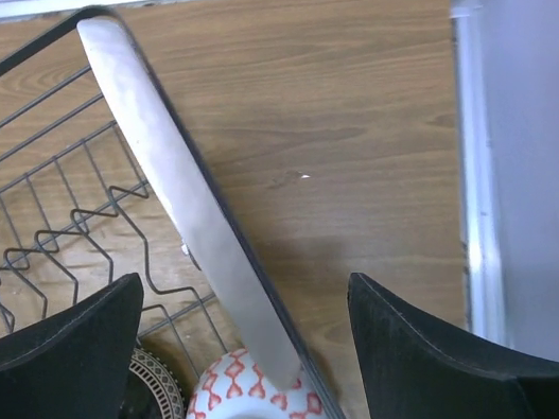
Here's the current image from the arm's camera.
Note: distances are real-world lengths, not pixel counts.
<question>Please estimate how far point column 347, row 154 lies from point column 81, row 274. Use a full sentence.</question>
<answer>From point column 347, row 154 to point column 81, row 274 it is 10.0 inches.</answer>
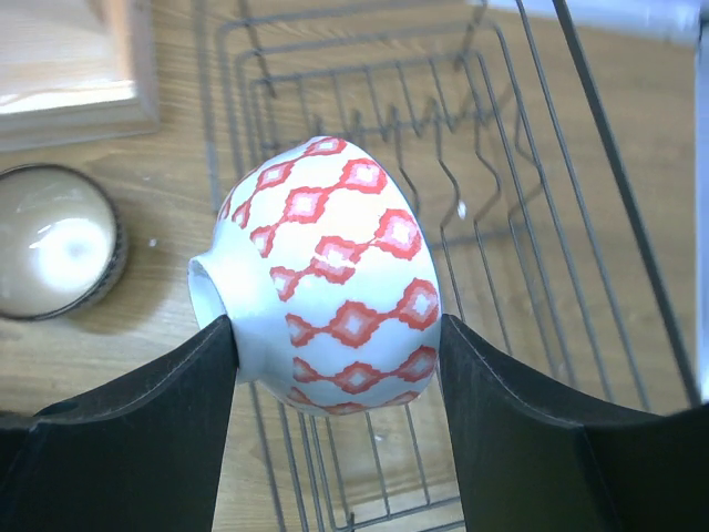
<question>Please estimate how far point column 36, row 140 lies from point column 318, row 317. Use a full sentence.</question>
<answer>From point column 36, row 140 to point column 318, row 317 it is 14.3 inches.</answer>
